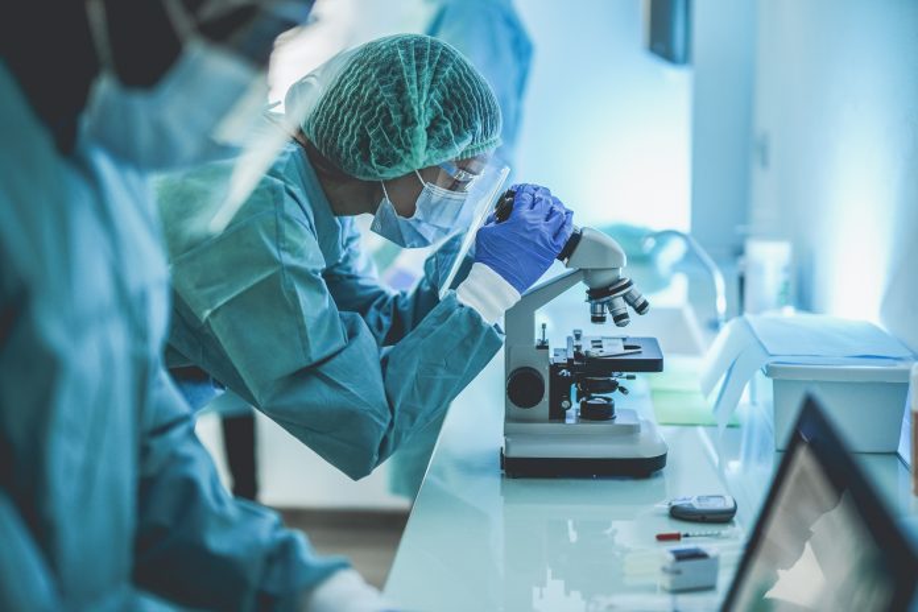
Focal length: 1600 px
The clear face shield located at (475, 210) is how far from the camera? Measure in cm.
218 centimetres
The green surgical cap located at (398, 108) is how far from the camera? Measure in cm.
206 centimetres
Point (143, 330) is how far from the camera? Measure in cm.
147 centimetres
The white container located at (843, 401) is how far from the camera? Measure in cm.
204 centimetres
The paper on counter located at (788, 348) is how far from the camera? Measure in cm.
210 centimetres
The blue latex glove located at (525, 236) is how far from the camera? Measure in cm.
213 centimetres
